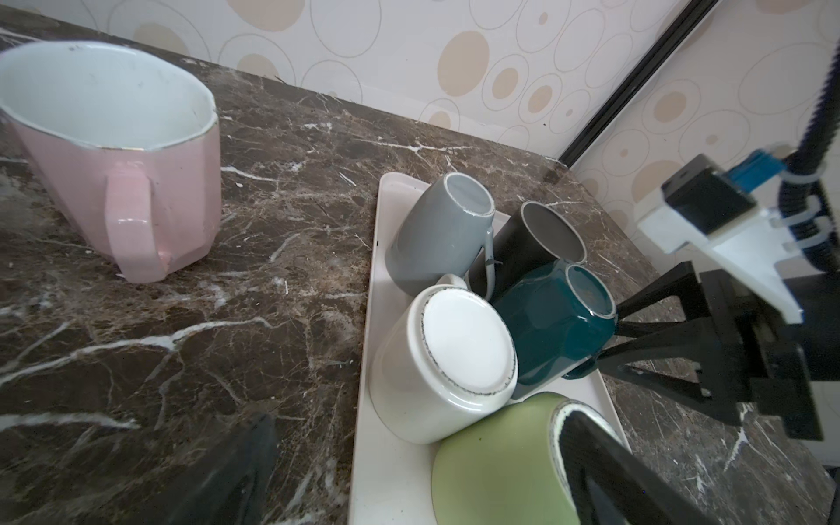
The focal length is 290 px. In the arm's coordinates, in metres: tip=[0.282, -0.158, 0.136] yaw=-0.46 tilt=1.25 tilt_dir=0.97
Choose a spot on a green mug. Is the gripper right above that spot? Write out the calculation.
Green mug: pixel (495, 468)
Where the gripper would land: (328, 493)
Gap right in the picture ≈ 0.073 m
Gap up in the picture ≈ 0.005 m
Picture right, in the arm's axes = (cos(yaw), sin(yaw)) = (cos(-0.46), sin(-0.46)) = (0.896, -0.444)
Picture up, in the arm's axes = (-sin(yaw), cos(yaw)) = (0.444, 0.896)
Move = gap right × picture right + gap up × picture up = 0.073 × (0.896, -0.444) + 0.005 × (0.444, 0.896) = (0.068, -0.028) m
Target = tip + move = (0.282, -0.158) + (0.068, -0.028) = (0.350, -0.186) m
Distance to move = √(0.068² + (-0.028)²) = 0.074 m
Lined up (within 0.02 m)? 0.074 ≥ 0.02, so no
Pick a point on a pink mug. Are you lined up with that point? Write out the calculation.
Pink mug: pixel (118, 150)
Where the gripper would land: (328, 493)
Gap right in the picture ≈ -0.137 m
Gap up in the picture ≈ 0.098 m
Picture right, in the arm's axes = (cos(yaw), sin(yaw)) = (cos(-0.46), sin(-0.46)) = (0.896, -0.444)
Picture up, in the arm's axes = (-sin(yaw), cos(yaw)) = (0.444, 0.896)
Move = gap right × picture right + gap up × picture up = -0.137 × (0.896, -0.444) + 0.098 × (0.444, 0.896) = (-0.079, 0.149) m
Target = tip + move = (0.282, -0.158) + (-0.079, 0.149) = (0.203, -0.009) m
Distance to move = √((-0.079)² + 0.149²) = 0.169 m
Lined up (within 0.02 m)? 0.169 ≥ 0.02, so no
